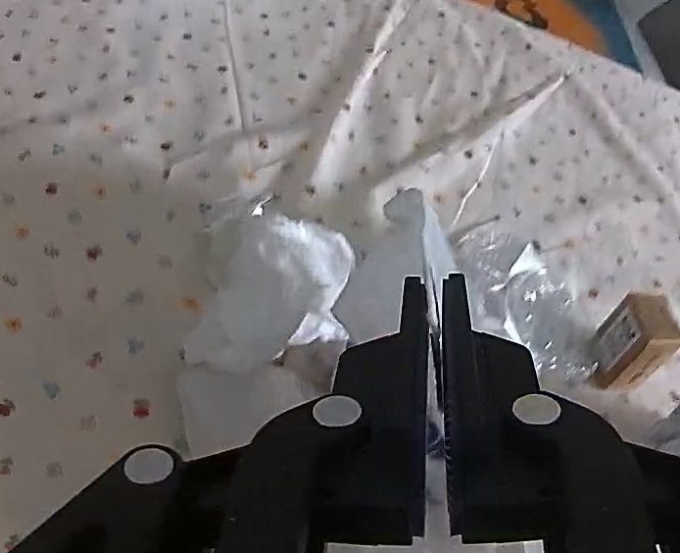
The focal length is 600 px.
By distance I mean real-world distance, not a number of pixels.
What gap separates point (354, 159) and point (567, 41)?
337 mm

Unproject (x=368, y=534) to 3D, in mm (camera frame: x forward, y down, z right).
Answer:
(75, 34, 3)

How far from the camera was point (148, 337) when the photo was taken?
0.823 feet

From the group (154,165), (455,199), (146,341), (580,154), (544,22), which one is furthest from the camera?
(544,22)

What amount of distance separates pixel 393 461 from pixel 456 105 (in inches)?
15.38

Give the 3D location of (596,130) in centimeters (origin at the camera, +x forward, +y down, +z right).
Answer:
(46.6, -11.8, 21.6)

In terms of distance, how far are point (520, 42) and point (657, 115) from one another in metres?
0.16

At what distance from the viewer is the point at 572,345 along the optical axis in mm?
298

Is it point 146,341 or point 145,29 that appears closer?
point 146,341

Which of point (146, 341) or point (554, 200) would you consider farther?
point (554, 200)

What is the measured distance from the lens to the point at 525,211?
37.2 centimetres

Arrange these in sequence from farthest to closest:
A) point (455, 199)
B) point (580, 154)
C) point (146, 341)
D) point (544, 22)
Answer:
point (544, 22) → point (580, 154) → point (455, 199) → point (146, 341)

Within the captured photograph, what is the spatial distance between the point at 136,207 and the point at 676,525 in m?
0.27

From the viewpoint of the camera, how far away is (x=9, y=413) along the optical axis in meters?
0.21

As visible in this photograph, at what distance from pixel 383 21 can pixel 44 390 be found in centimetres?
40.4

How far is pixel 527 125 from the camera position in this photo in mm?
441

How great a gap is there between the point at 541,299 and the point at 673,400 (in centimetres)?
10.7

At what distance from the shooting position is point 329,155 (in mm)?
350

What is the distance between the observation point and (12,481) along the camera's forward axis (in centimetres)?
19.4

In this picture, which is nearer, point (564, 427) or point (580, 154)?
point (564, 427)

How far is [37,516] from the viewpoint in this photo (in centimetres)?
19.0

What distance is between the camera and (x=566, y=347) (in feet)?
0.97

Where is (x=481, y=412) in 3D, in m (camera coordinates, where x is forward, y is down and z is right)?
(0.087, 0.021, 0.020)
